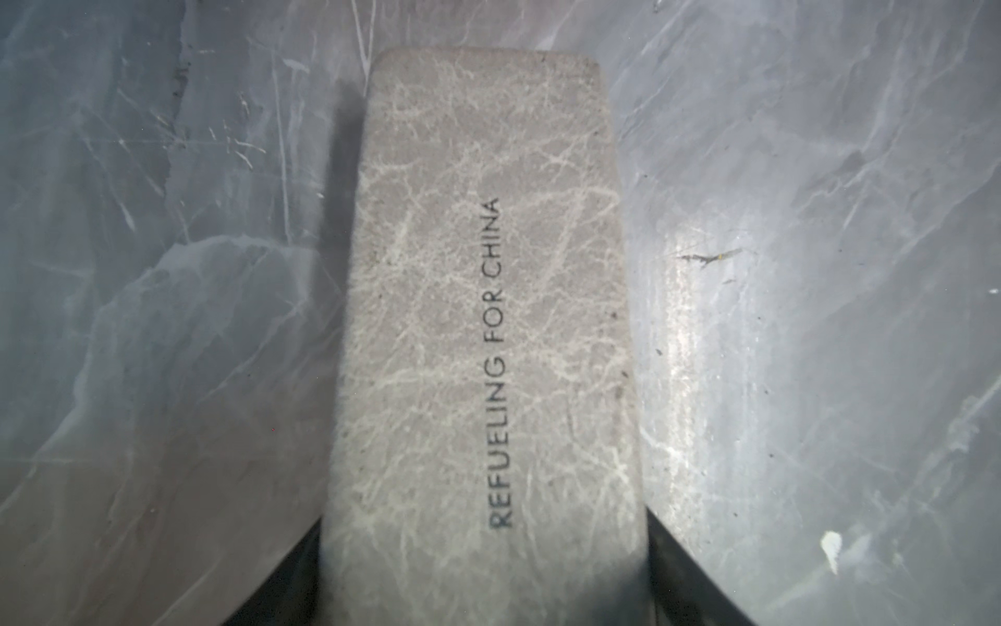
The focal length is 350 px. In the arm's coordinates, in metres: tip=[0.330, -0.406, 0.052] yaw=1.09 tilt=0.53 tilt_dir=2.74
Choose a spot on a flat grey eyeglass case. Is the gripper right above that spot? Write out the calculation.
Flat grey eyeglass case: pixel (488, 303)
Where the gripper would land: (490, 505)
Error right in the image ≈ 0.000 m
Error up in the image ≈ 0.051 m
Image right, in the arm's axes = (cos(yaw), sin(yaw)) = (cos(1.09), sin(1.09)) = (0.462, 0.887)
Image up, in the arm's axes = (-sin(yaw), cos(yaw)) = (-0.887, 0.462)
Move = error right * image right + error up * image up = 0.000 * (0.462, 0.887) + 0.051 * (-0.887, 0.462) = (-0.045, 0.024) m
New position = tip + move = (0.330, -0.406) + (-0.045, 0.024) = (0.285, -0.382) m
Length of the move = sqrt((-0.045)^2 + 0.024^2) = 0.051 m
Lined up (within 0.02 m)? 0.051 >= 0.02, so no
